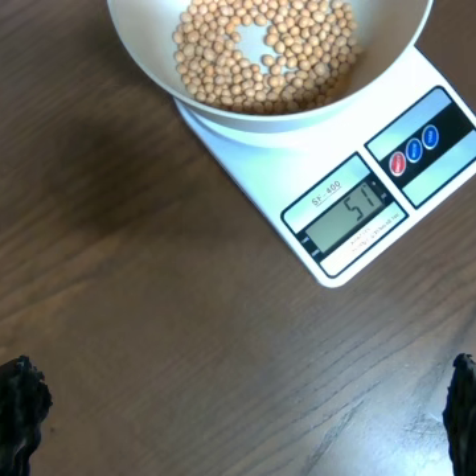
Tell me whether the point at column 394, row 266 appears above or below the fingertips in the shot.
In the shot, the point at column 394, row 266 is above the fingertips.
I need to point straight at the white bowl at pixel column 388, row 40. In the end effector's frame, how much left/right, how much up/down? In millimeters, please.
Move 78mm to the right and 66mm up.
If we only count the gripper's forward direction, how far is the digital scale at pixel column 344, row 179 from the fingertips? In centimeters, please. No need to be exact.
20cm forward.
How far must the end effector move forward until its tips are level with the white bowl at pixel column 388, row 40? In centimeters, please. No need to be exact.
It's 19cm.
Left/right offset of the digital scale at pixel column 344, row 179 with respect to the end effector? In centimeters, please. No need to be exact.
Just about 6cm to the right.
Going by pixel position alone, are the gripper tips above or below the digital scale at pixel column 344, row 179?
In the picture, the gripper tips are below the digital scale at pixel column 344, row 179.
